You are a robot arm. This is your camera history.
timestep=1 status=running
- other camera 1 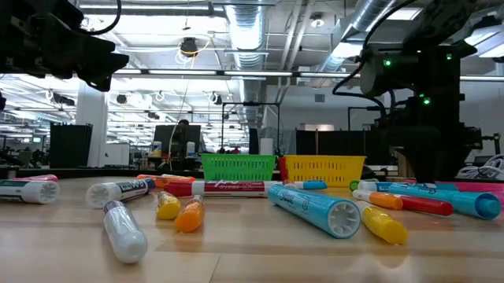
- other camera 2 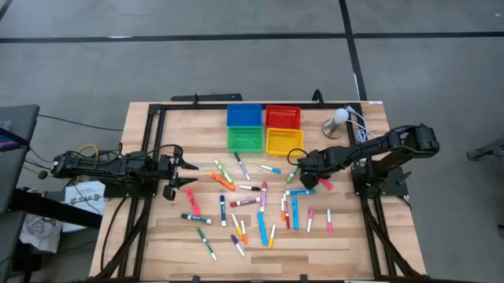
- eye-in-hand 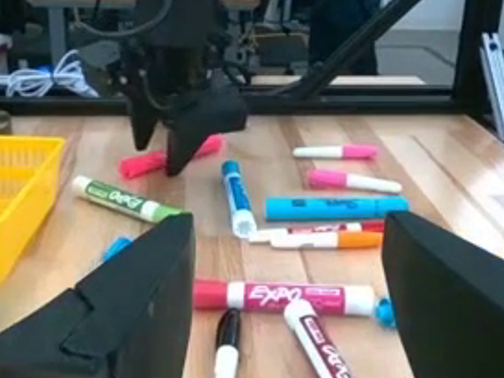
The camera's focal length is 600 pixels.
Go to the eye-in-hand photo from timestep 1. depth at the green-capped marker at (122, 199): 50.3 cm
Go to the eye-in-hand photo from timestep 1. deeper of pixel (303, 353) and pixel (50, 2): Pixel (50, 2)
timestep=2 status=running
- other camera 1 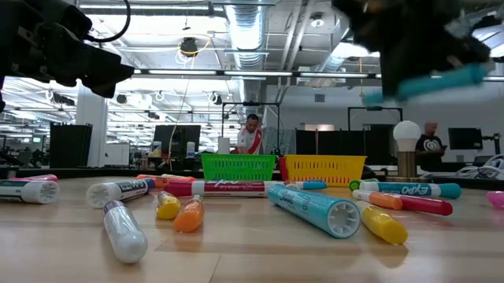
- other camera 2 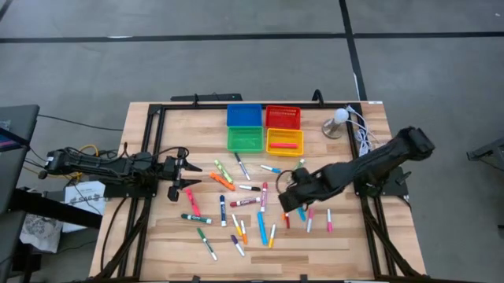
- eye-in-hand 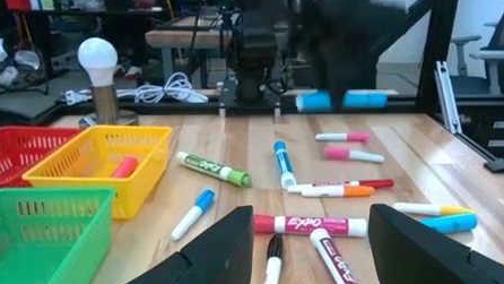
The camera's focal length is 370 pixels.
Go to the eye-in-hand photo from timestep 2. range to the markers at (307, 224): 36.5 cm
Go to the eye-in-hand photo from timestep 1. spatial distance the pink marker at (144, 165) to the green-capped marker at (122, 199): 8.6 cm
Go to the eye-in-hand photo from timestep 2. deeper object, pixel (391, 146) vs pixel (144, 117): Pixel (144, 117)
